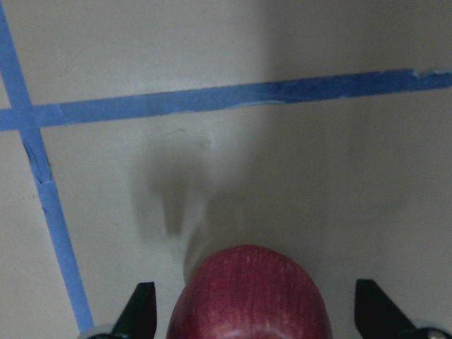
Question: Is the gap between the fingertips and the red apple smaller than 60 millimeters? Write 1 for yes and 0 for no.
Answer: 1

